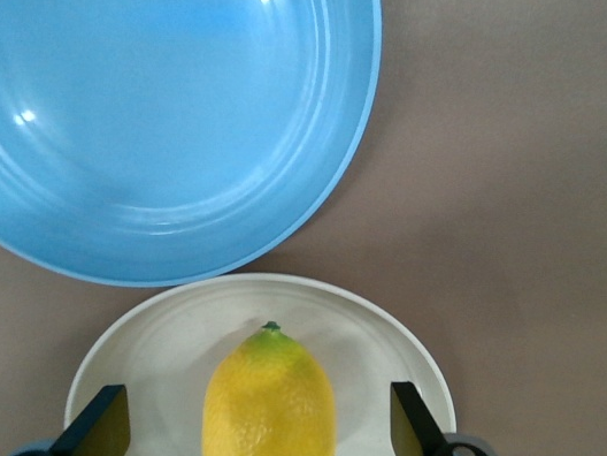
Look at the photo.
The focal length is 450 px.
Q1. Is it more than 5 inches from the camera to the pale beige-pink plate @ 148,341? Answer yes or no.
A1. Yes.

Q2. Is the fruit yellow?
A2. Yes, the fruit is yellow.

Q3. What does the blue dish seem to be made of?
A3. It seems to be made of plastic.

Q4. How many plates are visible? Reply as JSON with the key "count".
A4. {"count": 2}

